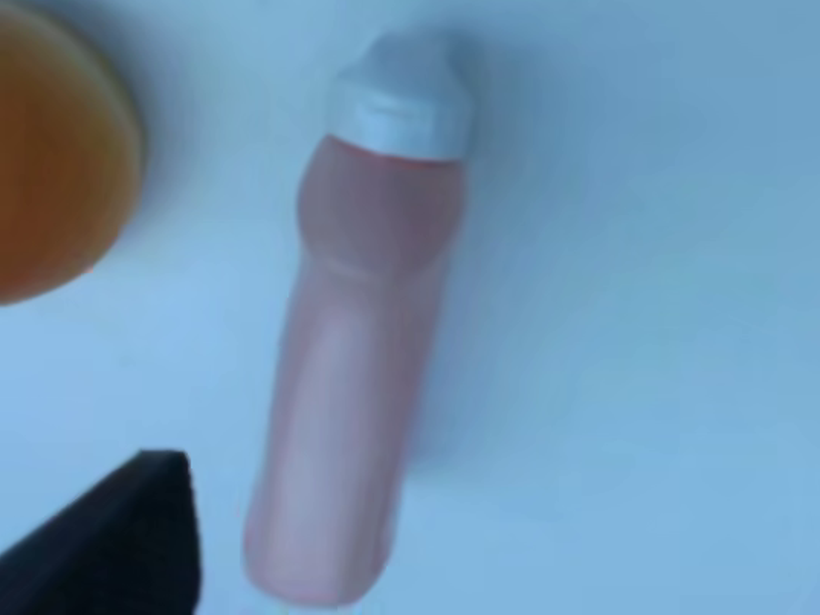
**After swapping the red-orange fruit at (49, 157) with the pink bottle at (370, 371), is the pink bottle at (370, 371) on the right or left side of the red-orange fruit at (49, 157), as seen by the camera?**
left

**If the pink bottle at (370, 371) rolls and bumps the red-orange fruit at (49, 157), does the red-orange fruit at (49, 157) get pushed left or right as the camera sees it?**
left

